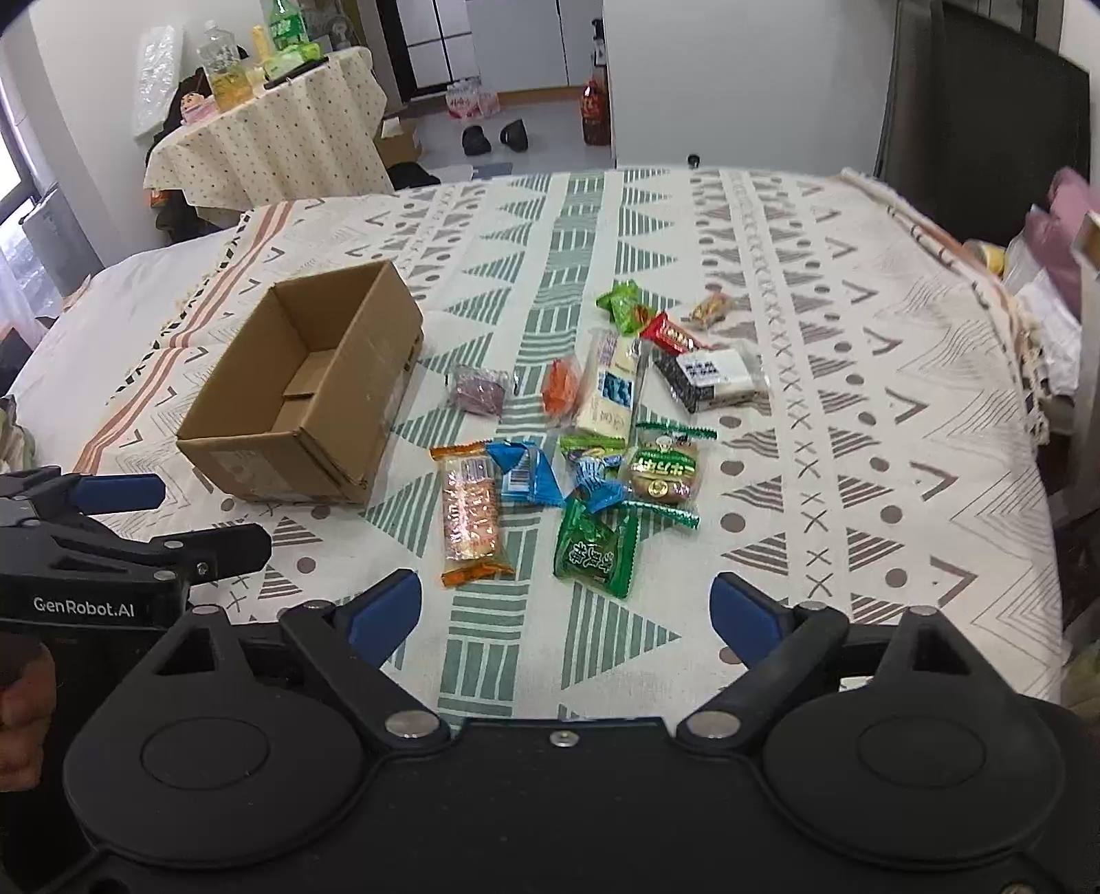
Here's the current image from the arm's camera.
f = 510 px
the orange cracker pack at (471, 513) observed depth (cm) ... 35.1
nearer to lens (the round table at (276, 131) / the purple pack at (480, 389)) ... purple pack
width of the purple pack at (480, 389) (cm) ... 5.2
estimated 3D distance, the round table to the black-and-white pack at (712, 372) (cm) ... 100.0
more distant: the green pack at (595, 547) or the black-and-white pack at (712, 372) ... black-and-white pack
